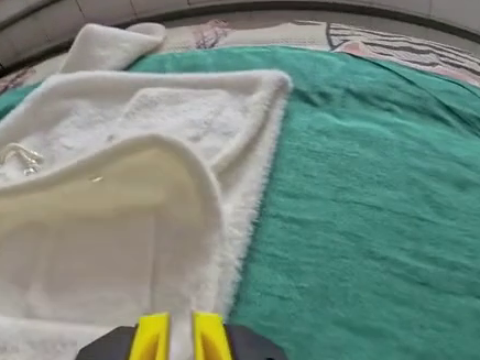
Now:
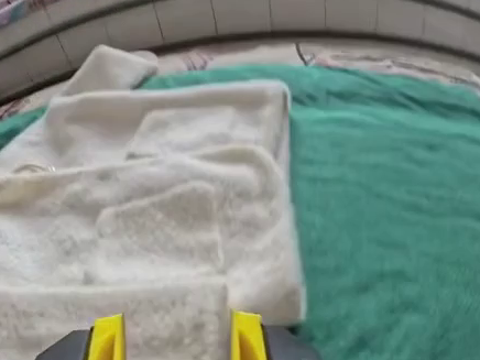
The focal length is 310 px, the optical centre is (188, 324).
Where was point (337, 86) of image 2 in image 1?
[360, 83]
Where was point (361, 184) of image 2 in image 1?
[352, 233]
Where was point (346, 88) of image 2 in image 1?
[370, 88]
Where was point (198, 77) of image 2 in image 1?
[200, 59]
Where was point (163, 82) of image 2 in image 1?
[161, 61]
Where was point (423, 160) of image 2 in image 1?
[446, 203]
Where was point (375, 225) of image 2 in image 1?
[352, 297]
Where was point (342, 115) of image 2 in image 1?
[356, 125]
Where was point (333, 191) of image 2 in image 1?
[311, 240]
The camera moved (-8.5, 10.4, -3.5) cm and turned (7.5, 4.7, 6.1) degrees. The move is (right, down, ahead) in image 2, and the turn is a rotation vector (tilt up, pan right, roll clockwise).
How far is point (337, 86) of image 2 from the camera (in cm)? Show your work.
In image 1: (360, 83)
Lens distortion: too large to triangulate
Depth by eye: about 41.7 cm
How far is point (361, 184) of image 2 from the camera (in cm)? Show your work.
In image 1: (352, 233)
Lens distortion: too large to triangulate
Depth by eye: about 31.7 cm
